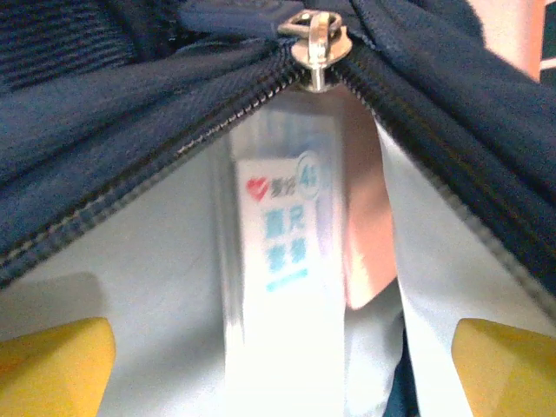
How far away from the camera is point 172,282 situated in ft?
0.392

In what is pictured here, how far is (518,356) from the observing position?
0.071 meters

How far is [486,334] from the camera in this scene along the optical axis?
8.1 cm

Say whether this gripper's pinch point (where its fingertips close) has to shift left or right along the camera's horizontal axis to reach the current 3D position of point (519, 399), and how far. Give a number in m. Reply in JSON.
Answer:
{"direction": "right", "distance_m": 0.049}

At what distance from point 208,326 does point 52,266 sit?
6.0 centimetres

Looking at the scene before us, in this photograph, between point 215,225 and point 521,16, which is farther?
point 521,16

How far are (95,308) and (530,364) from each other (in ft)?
0.371

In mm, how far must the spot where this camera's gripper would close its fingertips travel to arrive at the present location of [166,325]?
49

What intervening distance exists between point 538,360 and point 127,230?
0.358 ft

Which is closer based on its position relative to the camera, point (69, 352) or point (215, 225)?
point (69, 352)

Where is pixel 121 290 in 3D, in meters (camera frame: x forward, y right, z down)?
(0.109, -0.050, 0.026)

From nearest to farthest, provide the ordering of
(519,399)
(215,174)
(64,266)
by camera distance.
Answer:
(519,399)
(64,266)
(215,174)

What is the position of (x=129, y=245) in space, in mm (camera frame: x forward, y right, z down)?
(108, -46, 11)

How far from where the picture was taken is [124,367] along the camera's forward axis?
11.4 centimetres

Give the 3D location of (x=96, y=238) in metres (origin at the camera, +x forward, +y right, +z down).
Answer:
(0.102, -0.053, 0.008)

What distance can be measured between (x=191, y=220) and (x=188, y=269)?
0.060 feet

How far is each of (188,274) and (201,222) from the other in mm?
19

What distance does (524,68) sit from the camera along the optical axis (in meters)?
0.402

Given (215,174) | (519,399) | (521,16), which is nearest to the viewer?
(519,399)

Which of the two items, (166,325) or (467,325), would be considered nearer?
(467,325)

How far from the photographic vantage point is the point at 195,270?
12.4 cm

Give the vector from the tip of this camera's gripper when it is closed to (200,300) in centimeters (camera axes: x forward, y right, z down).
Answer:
(3.4, -3.0, -0.1)

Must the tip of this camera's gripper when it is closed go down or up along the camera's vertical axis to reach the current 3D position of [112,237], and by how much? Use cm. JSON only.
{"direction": "up", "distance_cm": 2.6}

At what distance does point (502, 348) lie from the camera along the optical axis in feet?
0.248

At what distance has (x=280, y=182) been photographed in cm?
13.4

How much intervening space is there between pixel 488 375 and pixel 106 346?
96 millimetres

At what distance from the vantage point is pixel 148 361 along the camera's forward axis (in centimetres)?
12.0
